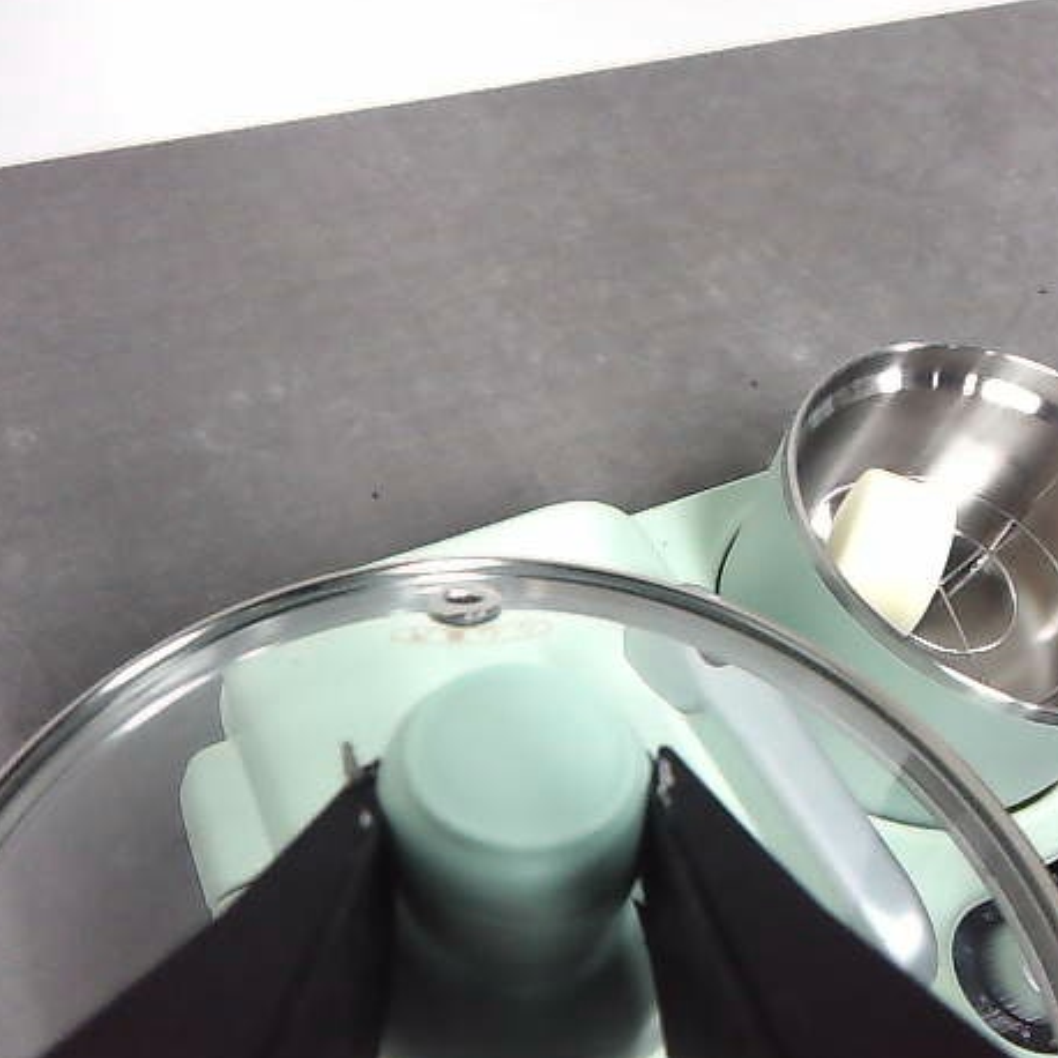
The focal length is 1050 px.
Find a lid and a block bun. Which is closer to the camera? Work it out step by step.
Lid: pixel (458, 842), depth ≈ 9.6 cm
Block bun: pixel (888, 546), depth ≈ 36.6 cm
Compare the depths: 9.6 < 36.6
Answer: lid
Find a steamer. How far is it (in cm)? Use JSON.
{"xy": [1010, 527], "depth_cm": 42.3}
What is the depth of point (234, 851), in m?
0.322
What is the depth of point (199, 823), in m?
0.325
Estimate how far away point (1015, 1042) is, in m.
0.327
